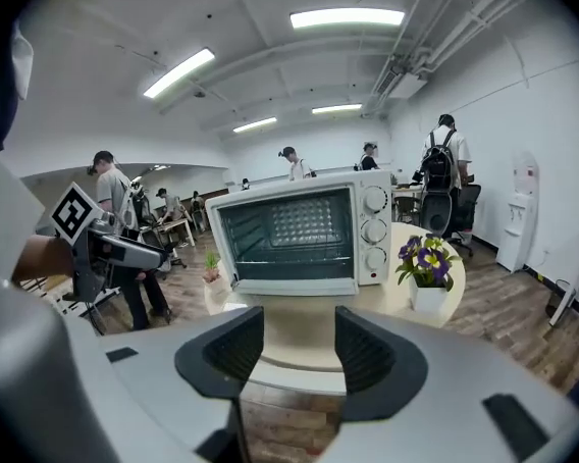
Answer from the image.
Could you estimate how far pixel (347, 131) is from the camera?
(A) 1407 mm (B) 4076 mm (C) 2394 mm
B
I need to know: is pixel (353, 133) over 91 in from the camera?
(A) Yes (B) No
A
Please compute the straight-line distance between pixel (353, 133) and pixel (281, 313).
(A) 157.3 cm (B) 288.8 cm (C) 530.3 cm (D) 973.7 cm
C
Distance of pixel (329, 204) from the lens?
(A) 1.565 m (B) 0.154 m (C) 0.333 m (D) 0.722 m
C
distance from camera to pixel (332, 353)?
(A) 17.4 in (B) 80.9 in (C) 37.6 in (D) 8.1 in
D
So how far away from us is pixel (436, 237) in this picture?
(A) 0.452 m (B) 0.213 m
B
